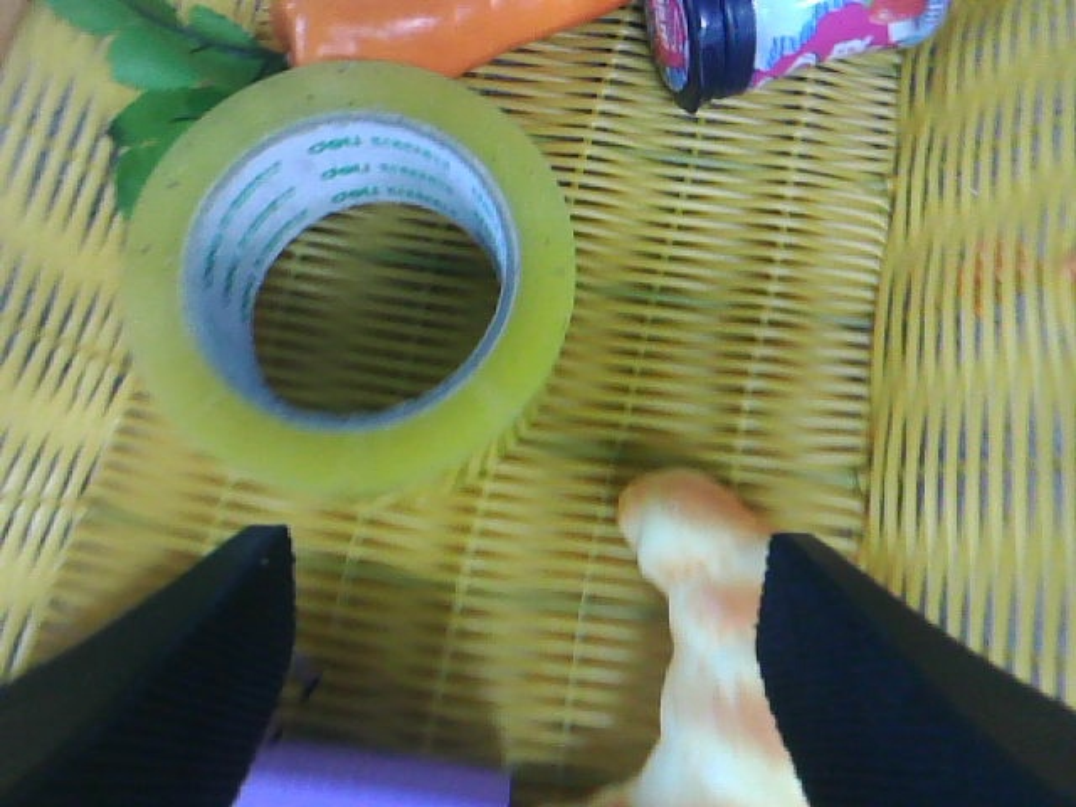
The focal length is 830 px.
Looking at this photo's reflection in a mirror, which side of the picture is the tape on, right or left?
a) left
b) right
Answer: b) right
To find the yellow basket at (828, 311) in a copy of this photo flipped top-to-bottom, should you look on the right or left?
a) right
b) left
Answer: a) right
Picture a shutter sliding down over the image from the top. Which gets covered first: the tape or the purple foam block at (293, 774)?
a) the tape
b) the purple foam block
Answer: a) the tape
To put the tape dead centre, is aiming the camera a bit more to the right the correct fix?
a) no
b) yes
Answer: a) no
